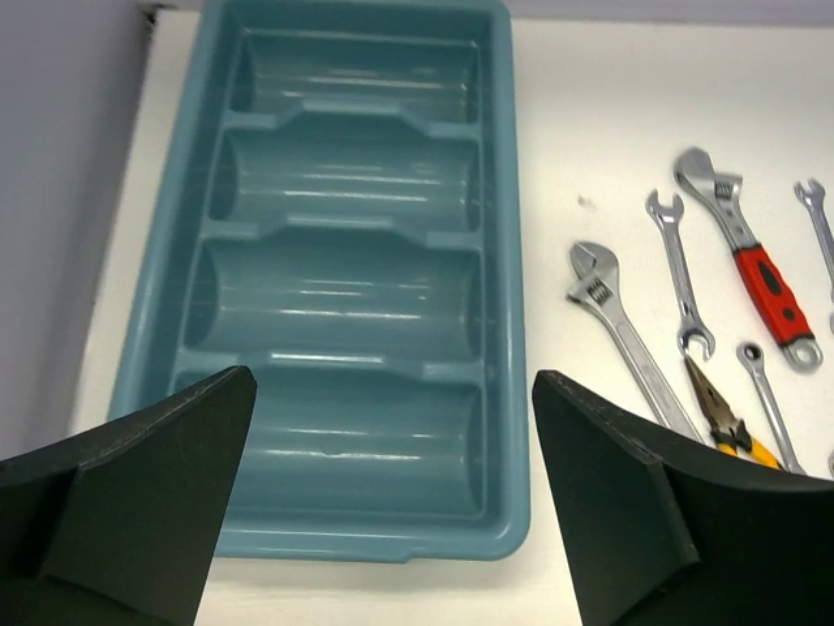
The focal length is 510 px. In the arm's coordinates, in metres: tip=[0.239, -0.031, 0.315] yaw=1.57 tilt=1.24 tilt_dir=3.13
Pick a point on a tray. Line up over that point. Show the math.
Tray: at (514, 262)
Spot straight below the gripper: (391, 464)
Offset right in the picture ≈ 0.093 m
Offset up in the picture ≈ 0.148 m
Picture right, in the arm's axes = (cos(yaw), sin(yaw)) = (cos(1.57), sin(1.57)) = (0.001, 1.000)
Picture up, in the arm's axes = (-sin(yaw), cos(yaw)) = (-1.000, 0.001)
Move = offset right × picture right + offset up × picture up = 0.093 × (0.001, 1.000) + 0.148 × (-1.000, 0.001) = (-0.148, 0.093) m
Target = tip + move = (0.239, -0.031) + (-0.148, 0.093) = (0.091, 0.062) m
Length of the move = √((-0.148)² + 0.093²) = 0.175 m
Lined up before the move (within 0.02 m)? 0.175 ≥ 0.02, so no
